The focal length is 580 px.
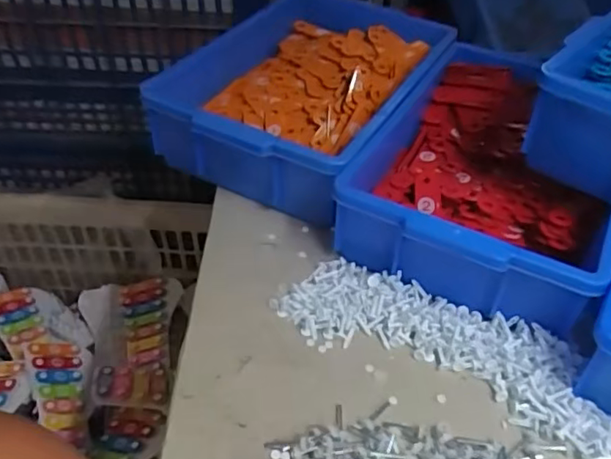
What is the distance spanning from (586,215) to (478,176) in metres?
0.115

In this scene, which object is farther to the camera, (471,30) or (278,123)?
(471,30)

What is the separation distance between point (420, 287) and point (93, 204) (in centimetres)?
73.2

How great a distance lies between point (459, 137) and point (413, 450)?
36.1 cm

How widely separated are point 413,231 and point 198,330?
206 mm

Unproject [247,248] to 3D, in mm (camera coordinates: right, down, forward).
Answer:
(-59, 20, 601)

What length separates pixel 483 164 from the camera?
0.630m

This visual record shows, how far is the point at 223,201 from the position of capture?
25.82 inches

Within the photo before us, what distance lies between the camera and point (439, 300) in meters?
0.545

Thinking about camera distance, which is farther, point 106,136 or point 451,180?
point 106,136

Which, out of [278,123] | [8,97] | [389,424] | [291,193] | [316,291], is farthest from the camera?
[8,97]

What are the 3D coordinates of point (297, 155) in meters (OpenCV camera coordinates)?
(-0.007, -0.071, 0.559)

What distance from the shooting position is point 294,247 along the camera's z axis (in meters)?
0.605

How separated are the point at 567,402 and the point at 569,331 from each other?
7.0 cm

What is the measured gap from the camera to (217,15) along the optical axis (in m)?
1.024

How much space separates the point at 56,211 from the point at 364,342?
77.6 cm

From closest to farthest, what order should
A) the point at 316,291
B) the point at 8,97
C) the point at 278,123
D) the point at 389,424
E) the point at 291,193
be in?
1. the point at 389,424
2. the point at 316,291
3. the point at 291,193
4. the point at 278,123
5. the point at 8,97

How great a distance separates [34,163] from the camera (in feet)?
4.131

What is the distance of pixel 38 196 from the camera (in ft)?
3.581

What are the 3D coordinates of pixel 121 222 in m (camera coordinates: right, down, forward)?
(-0.344, -0.013, 1.098)

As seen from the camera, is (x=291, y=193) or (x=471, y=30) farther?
(x=471, y=30)

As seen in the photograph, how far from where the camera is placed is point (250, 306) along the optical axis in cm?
53.8

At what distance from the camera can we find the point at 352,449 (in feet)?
1.431
